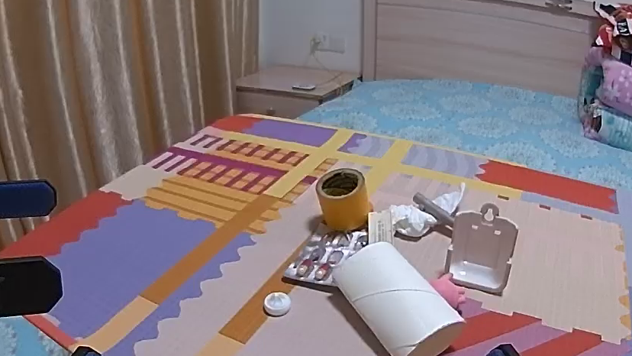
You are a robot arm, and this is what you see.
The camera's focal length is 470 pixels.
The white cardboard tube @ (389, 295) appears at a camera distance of 32.6 centimeters.
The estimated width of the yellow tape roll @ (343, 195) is 4.6 centimeters.
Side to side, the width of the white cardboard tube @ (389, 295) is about 5.3 centimeters.
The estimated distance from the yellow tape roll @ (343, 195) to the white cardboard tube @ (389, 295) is 16.1 centimeters.
